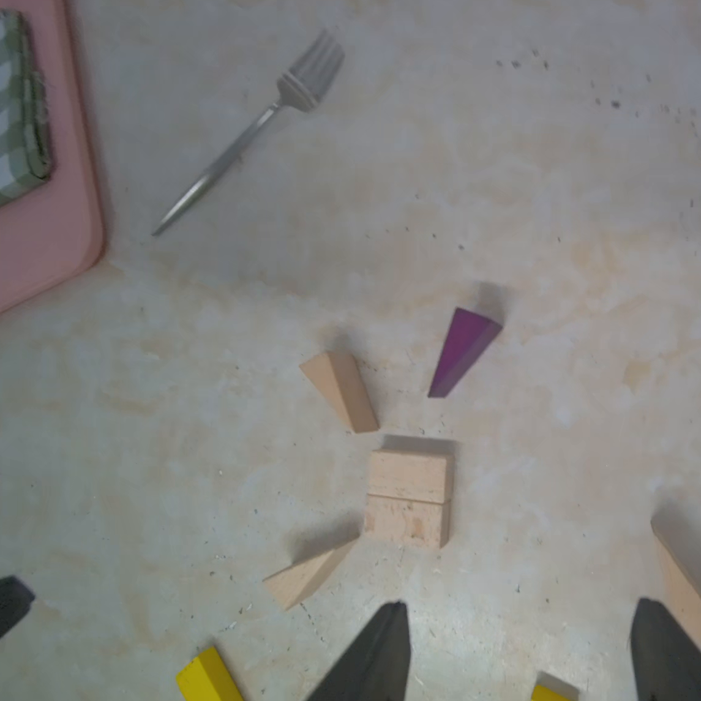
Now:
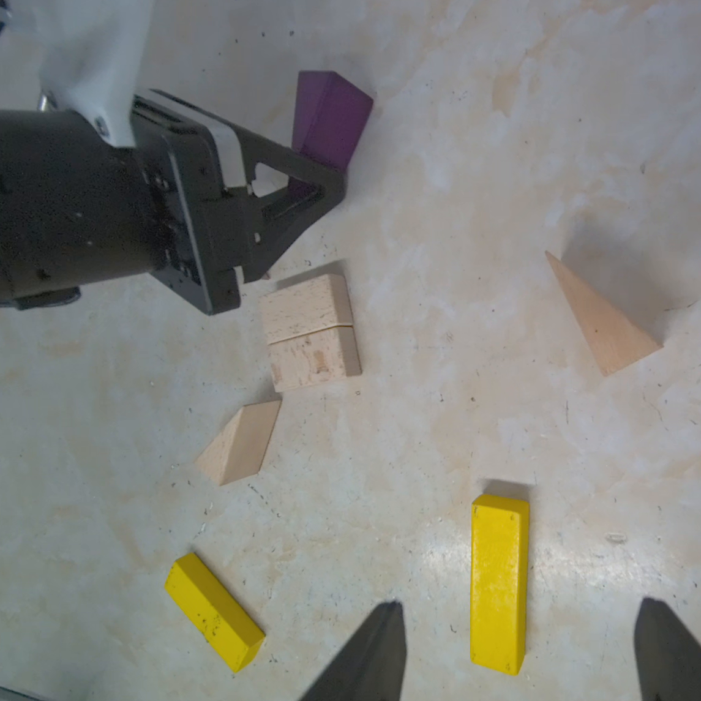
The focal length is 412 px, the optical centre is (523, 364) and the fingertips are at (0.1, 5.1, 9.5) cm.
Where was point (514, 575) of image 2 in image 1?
out of view
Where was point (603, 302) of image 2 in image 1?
[677, 568]
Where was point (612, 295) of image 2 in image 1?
[686, 564]
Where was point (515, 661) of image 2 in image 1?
out of view
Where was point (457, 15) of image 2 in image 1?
[610, 302]
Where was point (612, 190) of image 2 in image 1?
out of view
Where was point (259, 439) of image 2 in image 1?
[329, 569]
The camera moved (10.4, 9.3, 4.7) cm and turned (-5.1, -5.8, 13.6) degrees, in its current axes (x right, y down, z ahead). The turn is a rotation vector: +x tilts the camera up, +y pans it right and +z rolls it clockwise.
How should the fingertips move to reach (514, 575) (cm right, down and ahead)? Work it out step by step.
Same point in image 1: out of view, so can't triangulate
Estimated depth ≈ 22.0 cm
Right of the camera ≈ -0.5 cm
Down from the camera ≈ 10.4 cm
Offset = (right, down, depth) - fingertips = (-0.5, 10.4, 22.0) - (0.1, 5.1, 9.5) = (-0.6, 5.3, 12.5) cm
Would closing now pinch that exact spot? no
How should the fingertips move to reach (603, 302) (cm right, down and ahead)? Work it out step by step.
Same point in image 1: (677, 568)
Lens distortion: small, but non-square pixels can throw off triangulation
Estimated depth ≈ 17.6 cm
Right of the camera = (x - centre x) * depth / focal length = (603 - 523) * 17.6 / 412 = 3.4 cm
Down from the camera = (y - centre y) * depth / focal length = (302 - 364) * 17.6 / 412 = -2.6 cm
Offset = (right, down, depth) - fingertips = (3.4, -2.6, 17.6) - (0.1, 5.1, 9.5) = (3.3, -7.7, 8.1) cm
Would closing now pinch that exact spot? no
